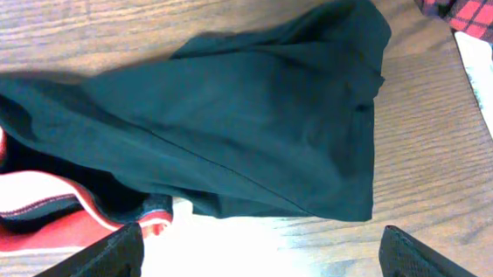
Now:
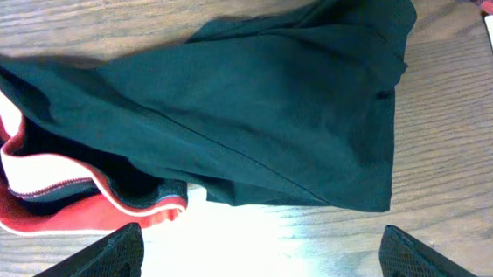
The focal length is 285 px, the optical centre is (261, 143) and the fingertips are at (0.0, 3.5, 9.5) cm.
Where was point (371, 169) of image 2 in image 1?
[352, 180]
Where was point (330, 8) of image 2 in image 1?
[310, 26]
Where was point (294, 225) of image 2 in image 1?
[280, 236]
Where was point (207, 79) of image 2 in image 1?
[192, 95]
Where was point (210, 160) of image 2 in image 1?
[195, 174]
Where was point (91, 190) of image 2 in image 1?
[74, 207]
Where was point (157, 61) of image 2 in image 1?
[142, 77]
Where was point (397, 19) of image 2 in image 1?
[372, 36]
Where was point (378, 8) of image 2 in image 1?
[354, 26]
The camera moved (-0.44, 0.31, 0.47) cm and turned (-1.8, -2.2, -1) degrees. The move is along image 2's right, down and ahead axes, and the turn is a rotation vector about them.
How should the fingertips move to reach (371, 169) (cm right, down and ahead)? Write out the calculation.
Match in image 1: (352, 180)
Lens distortion: small
With the camera's turn undone = (352, 180) rotated by (1.8, 2.2, 1) degrees = (363, 173)
Parallax in x = 363 - 371 = -8 px, too small to triangulate
Estimated depth ≈ 24.2 cm
Right of the camera = (x - centre x) * depth / focal length = (371 - 261) * 24.2 / 285 = 9.3 cm
Down from the camera = (y - centre y) * depth / focal length = (169 - 143) * 24.2 / 285 = 2.2 cm
From the fingertips = (right, down, depth) - fingertips = (9.3, 2.2, 24.2) - (0.0, 3.5, 9.5) = (9.3, -1.3, 14.7) cm
If I closed now, would that point be between the fingertips? no
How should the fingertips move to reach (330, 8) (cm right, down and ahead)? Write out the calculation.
Match in image 1: (310, 26)
Lens distortion: small
With the camera's turn undone = (310, 26) rotated by (1.8, 2.2, 1) degrees = (324, 15)
Parallax in y = 15 - 8 = 7 px, too small to triangulate
Estimated depth ≈ 23.9 cm
Right of the camera ≈ 5.9 cm
Down from the camera ≈ -11.5 cm
From the fingertips = (right, down, depth) - fingertips = (5.9, -11.5, 23.9) - (0.0, 3.5, 9.5) = (5.9, -15.0, 14.4) cm
If I closed now, would that point be between the fingertips? no
